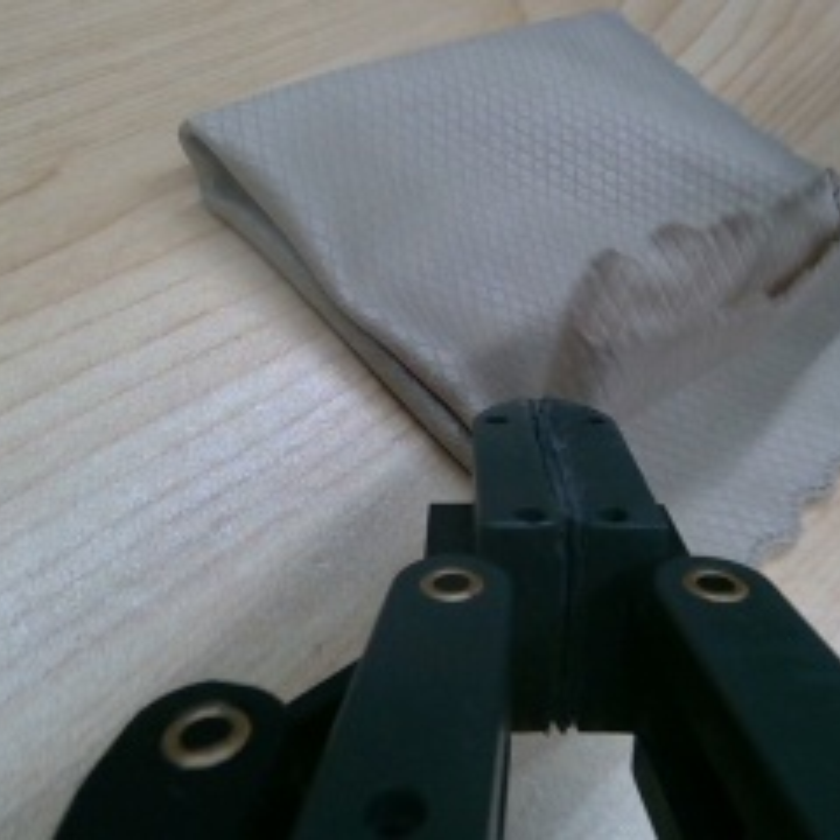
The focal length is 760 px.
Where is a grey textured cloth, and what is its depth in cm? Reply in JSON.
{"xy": [547, 232], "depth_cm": 15.0}
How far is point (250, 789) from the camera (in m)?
0.051
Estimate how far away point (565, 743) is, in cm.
10.6
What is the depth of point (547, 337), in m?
0.116
